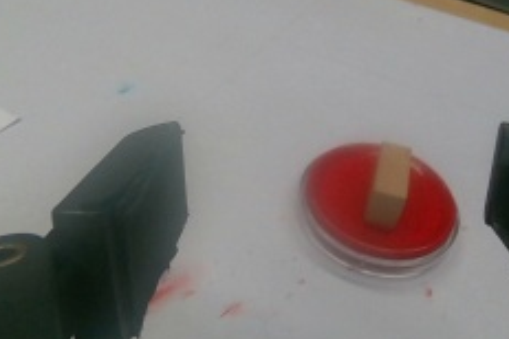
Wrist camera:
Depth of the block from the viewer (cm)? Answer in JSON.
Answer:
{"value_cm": 21}
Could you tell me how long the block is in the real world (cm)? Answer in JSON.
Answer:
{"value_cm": 4}
